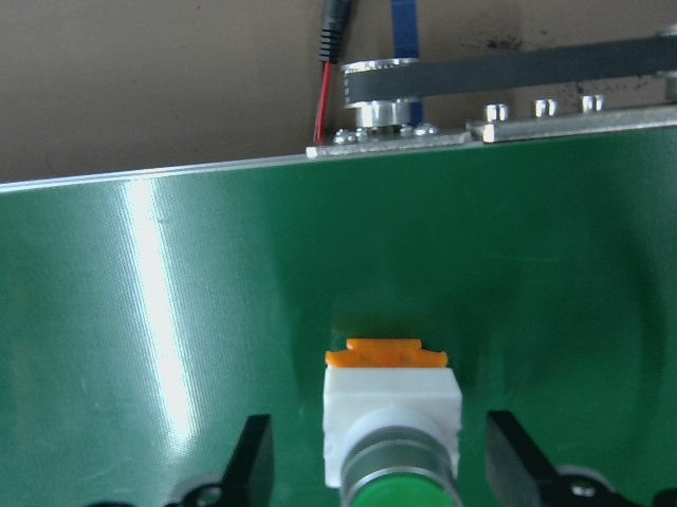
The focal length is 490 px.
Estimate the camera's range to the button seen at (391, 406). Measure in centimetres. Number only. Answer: 14.4
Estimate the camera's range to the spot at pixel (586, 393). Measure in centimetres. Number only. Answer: 16.7
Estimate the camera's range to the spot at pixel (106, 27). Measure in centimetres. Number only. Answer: 20.2
